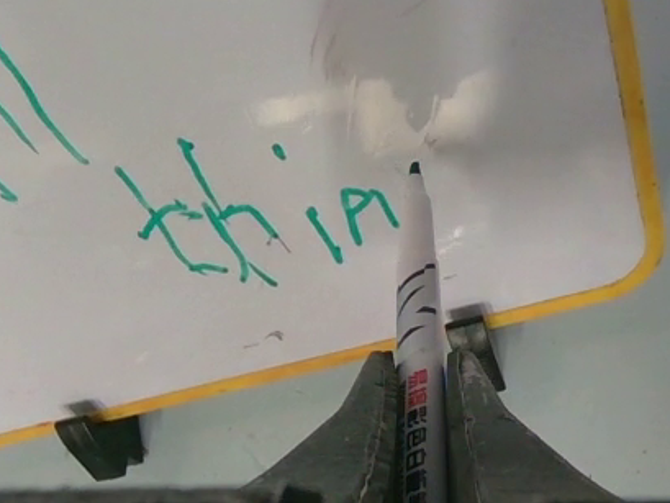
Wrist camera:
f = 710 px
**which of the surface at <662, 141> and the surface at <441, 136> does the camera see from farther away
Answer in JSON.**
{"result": "surface at <662, 141>"}

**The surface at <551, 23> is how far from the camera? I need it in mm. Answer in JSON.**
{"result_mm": 171}

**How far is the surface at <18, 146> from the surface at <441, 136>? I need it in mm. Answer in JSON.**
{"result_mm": 121}

